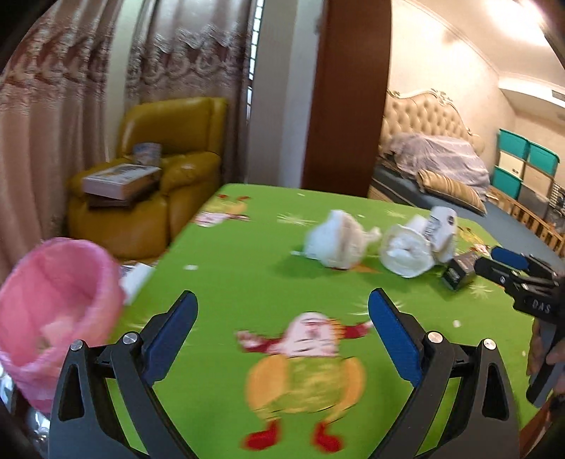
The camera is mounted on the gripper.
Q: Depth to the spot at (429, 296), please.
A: 24.3 centimeters
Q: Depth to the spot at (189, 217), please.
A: 89.6 centimeters
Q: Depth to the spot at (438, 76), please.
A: 148.4 centimeters
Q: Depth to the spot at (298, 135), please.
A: 91.4 centimeters
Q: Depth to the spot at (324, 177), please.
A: 77.0 centimeters
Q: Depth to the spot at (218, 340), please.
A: 17.9 centimeters
